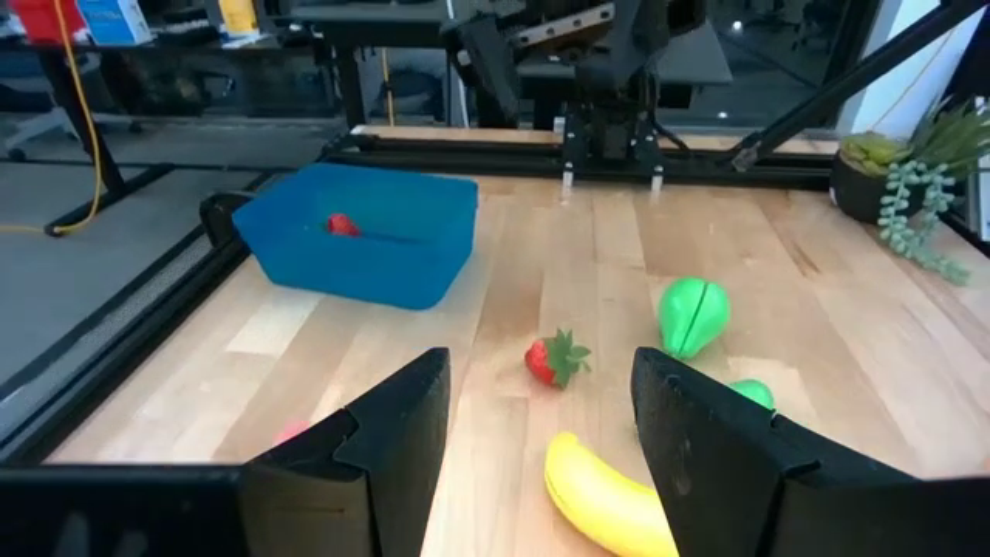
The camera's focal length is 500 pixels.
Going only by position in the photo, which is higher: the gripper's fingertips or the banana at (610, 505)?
In the photo, the gripper's fingertips appear higher than the banana at (610, 505).
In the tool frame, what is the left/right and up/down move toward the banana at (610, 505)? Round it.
Shift it 4 cm to the right and 13 cm down.
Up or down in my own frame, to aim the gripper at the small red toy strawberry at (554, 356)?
In the end effector's frame, pointing straight at the small red toy strawberry at (554, 356) requires the gripper to move down.
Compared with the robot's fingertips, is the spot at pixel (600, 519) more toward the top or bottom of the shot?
The spot at pixel (600, 519) is nearer the bottom of the shot than the robot's fingertips.
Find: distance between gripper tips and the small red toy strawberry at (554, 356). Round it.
About 23 cm.
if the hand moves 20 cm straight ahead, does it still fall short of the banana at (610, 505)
no
